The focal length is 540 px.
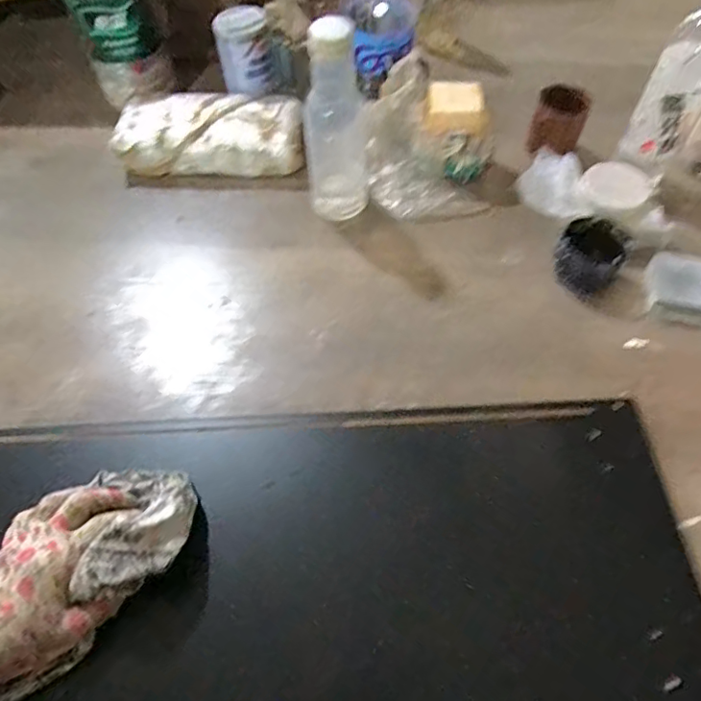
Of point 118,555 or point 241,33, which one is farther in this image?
point 241,33

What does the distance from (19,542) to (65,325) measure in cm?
24.7

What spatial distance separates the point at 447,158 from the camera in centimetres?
65.9

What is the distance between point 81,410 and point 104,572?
0.660ft

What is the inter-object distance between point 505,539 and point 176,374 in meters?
0.352

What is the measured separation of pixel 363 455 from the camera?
19.06 inches

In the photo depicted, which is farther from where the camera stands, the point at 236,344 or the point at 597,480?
the point at 236,344

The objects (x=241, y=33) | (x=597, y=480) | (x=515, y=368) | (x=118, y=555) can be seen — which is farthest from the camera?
(x=241, y=33)

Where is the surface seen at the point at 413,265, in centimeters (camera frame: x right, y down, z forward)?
(7.3, -9.9, 62.5)

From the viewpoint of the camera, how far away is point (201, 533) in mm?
449

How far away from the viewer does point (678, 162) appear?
706mm

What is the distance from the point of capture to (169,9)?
0.772m

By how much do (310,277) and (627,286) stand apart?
1.144ft

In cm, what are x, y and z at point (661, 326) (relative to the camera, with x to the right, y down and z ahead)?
(32.6, -2.5, 56.4)

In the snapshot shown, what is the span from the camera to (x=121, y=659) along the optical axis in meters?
0.419

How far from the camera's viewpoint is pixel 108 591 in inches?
15.17

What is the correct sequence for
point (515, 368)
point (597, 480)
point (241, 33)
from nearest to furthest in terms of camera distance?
1. point (597, 480)
2. point (515, 368)
3. point (241, 33)

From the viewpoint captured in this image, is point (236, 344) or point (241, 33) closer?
point (236, 344)

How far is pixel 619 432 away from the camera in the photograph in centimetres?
49.0

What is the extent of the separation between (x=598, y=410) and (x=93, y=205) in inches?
25.91

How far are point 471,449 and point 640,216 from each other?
32.4cm

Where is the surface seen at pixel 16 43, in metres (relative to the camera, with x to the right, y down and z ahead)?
(-0.480, -0.441, 0.775)

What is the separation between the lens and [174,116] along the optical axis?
0.693 metres
